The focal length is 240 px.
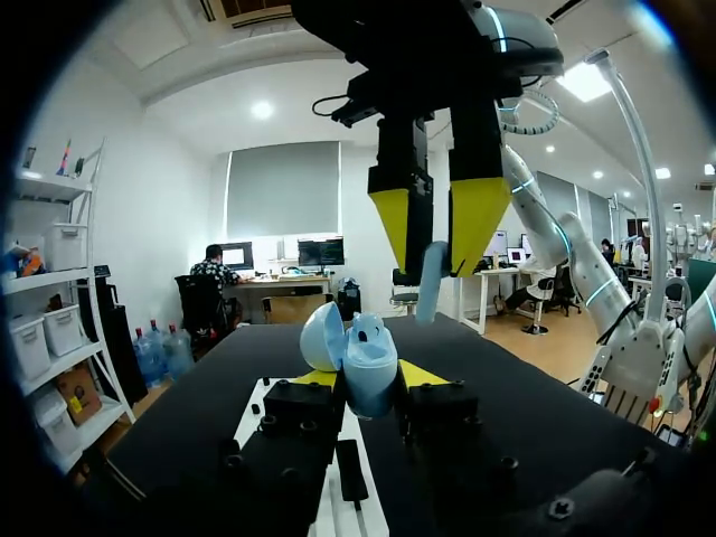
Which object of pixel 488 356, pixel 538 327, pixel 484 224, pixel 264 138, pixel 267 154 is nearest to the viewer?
pixel 484 224

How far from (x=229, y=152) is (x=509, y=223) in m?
4.254

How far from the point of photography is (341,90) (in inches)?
66.73

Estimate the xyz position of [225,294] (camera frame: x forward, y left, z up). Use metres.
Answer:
(2.305, 1.623, -0.244)

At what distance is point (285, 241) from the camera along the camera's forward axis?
9.240 feet

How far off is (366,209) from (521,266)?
2.040m

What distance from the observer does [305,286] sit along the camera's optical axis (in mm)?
2437

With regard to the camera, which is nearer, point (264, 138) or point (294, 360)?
point (294, 360)

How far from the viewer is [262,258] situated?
9.062 ft

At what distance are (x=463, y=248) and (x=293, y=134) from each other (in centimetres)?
313.1

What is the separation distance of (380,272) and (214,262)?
1.961 m

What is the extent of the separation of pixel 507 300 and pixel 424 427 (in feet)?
10.270

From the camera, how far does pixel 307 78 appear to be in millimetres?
1461

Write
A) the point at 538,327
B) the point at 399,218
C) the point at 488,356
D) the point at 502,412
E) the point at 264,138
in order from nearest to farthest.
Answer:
the point at 399,218
the point at 502,412
the point at 488,356
the point at 538,327
the point at 264,138

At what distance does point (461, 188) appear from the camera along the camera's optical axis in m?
0.074

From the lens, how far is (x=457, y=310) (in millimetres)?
2925

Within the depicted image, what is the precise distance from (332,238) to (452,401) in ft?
9.070

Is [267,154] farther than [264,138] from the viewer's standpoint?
Yes

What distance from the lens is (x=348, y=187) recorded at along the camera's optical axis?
114.45 inches

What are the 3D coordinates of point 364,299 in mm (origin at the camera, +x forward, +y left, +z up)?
(2967, 64, -329)

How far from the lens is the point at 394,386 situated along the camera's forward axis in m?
0.095

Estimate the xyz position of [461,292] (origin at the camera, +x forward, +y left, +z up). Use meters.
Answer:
(2.881, -1.192, -0.251)

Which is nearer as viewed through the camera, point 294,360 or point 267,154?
point 294,360
